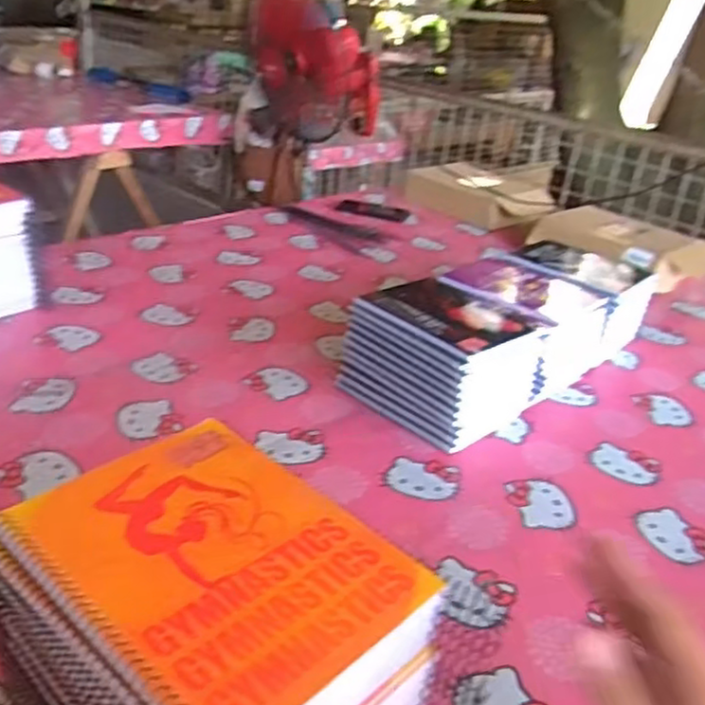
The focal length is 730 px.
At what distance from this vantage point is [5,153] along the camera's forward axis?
7.248 feet

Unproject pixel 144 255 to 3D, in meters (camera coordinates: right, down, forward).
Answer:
(-0.399, -0.186, 1.396)

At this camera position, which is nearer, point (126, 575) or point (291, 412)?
point (126, 575)

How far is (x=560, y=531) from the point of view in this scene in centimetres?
78.0

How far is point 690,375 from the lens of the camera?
1139 mm

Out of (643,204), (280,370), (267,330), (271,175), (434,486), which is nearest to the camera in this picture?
(434,486)

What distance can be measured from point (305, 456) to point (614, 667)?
1.777 ft

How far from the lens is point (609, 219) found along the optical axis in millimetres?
1648

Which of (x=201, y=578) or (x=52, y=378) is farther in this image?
(x=52, y=378)

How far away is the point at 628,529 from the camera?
790mm

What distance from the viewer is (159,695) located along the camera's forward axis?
307 millimetres

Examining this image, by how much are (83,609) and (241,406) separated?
58.2 centimetres

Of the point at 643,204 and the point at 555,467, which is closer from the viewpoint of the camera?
the point at 555,467

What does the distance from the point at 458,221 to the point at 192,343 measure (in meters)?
0.857

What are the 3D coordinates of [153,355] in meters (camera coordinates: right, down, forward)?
(-0.279, 0.005, 1.023)

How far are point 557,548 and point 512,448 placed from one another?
175mm

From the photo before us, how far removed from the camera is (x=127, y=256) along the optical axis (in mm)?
1374

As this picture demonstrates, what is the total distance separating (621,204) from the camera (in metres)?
1.858

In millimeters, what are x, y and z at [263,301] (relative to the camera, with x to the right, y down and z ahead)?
(-150, -86, 1232)

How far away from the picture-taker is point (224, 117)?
2.776 m

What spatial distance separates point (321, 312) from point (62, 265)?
1.540 ft

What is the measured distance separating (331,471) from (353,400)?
15.7 cm

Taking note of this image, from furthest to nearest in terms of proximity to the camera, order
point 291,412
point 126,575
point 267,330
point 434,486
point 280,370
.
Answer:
point 267,330
point 280,370
point 291,412
point 434,486
point 126,575
